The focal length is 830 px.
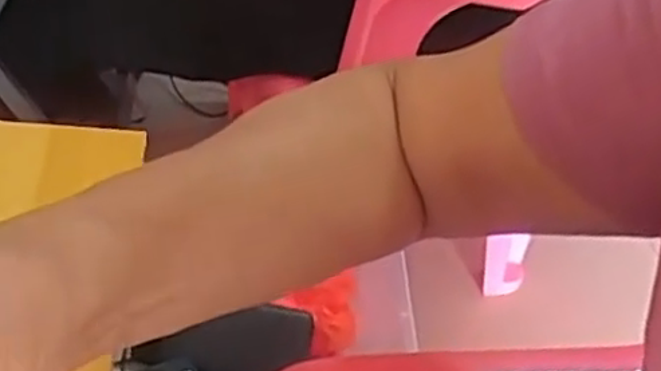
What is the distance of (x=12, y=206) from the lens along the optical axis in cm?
47.5

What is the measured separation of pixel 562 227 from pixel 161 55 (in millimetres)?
617

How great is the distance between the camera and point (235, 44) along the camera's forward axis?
2.908 feet

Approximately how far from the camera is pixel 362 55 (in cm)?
81.7

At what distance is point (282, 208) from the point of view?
0.321m

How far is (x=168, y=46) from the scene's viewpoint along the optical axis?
0.871m

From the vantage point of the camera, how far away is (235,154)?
0.316 metres

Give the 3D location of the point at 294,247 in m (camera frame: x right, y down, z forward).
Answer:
(-0.015, 0.025, 0.336)

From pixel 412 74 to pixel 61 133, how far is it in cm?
21.5

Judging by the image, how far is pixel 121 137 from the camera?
0.493m

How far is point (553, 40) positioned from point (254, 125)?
0.380ft

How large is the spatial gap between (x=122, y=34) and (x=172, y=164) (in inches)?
23.32

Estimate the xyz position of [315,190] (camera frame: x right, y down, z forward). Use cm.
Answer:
(-0.7, 0.2, 33.6)

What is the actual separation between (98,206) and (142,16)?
23.65 inches

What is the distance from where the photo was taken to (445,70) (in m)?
0.385

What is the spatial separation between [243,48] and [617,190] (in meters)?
0.625

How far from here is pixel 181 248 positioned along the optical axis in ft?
0.875

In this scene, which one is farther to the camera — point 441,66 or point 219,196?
point 441,66

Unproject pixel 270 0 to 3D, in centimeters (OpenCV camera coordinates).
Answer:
(-6.1, -18.5, 82.8)
